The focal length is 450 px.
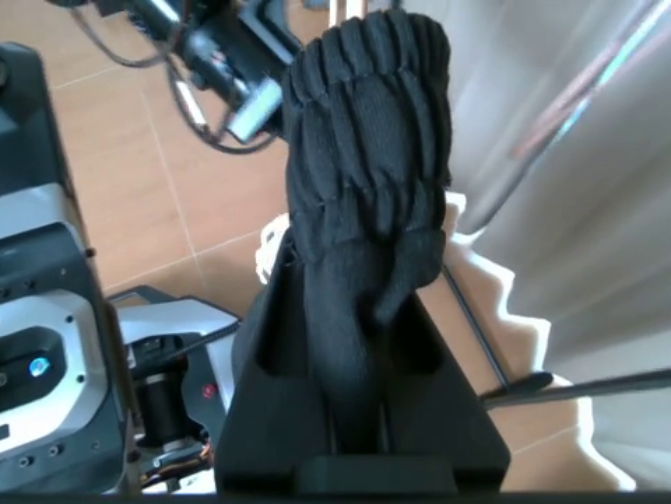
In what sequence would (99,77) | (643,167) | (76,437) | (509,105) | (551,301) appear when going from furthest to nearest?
(99,77)
(551,301)
(509,105)
(643,167)
(76,437)

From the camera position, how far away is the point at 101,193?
137.3 cm

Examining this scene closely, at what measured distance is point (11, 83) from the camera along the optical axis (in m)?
0.485

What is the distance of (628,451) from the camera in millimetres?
1213

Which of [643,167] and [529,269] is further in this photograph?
[529,269]

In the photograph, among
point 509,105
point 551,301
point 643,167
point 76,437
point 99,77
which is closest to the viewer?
point 76,437

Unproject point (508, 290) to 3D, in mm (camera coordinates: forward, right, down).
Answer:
(1312, 482, 109)

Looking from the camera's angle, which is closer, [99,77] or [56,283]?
[56,283]

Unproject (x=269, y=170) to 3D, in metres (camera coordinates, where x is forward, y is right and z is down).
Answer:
(1.430, -0.216, -0.262)

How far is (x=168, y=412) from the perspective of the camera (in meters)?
0.992

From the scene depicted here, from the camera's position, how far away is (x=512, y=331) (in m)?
1.274

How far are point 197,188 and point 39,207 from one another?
0.981 m

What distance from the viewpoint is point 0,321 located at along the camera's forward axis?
40.6cm

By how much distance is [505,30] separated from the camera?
872 millimetres

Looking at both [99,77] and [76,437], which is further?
[99,77]

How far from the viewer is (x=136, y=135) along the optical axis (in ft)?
4.776

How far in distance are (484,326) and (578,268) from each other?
311 millimetres

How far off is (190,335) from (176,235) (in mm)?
447

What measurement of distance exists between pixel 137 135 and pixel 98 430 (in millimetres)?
1277

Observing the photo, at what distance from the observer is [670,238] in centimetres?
77.8

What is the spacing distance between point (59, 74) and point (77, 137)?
293 millimetres

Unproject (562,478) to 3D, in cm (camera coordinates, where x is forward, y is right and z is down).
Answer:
(119.0, 57.7, 57.8)

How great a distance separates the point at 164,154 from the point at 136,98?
0.846 ft
